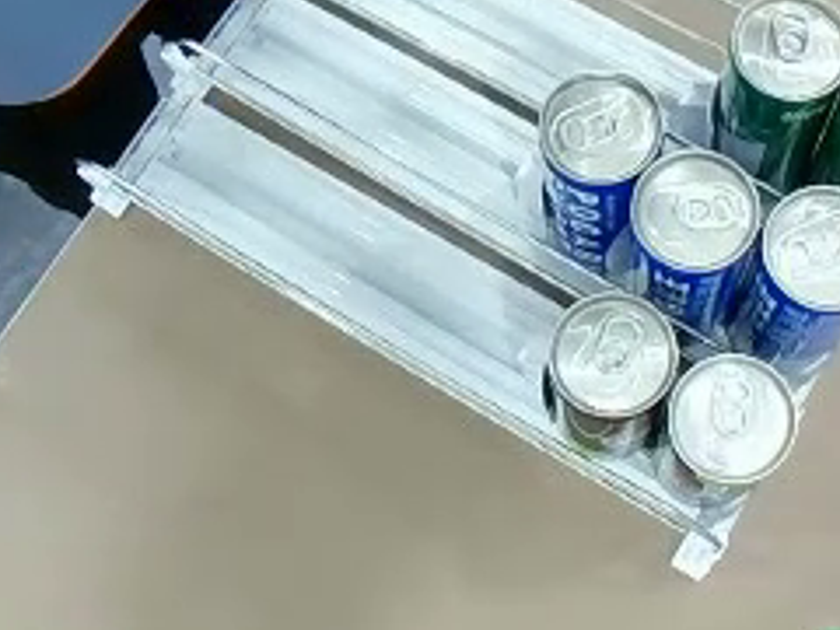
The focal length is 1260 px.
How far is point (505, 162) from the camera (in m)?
0.65
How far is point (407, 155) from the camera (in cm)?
65.9
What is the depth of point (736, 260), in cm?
48.6
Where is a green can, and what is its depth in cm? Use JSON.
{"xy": [785, 50], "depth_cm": 51.0}
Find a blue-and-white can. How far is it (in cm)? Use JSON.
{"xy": [824, 253], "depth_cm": 48.2}
